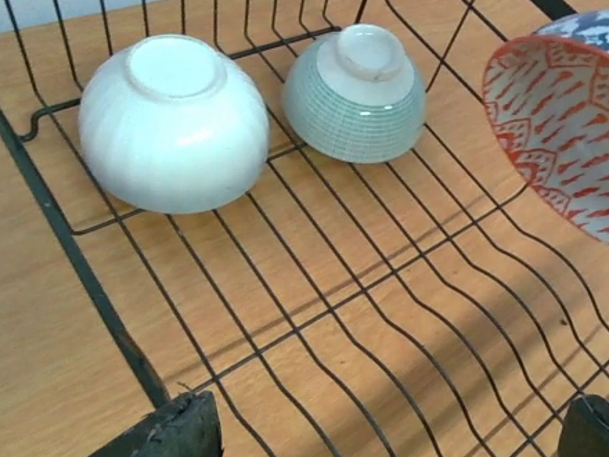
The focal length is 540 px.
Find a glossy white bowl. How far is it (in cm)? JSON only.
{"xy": [173, 115], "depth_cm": 30.3}
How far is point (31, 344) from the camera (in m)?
0.298
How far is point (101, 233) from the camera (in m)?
0.341
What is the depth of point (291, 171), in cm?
40.5
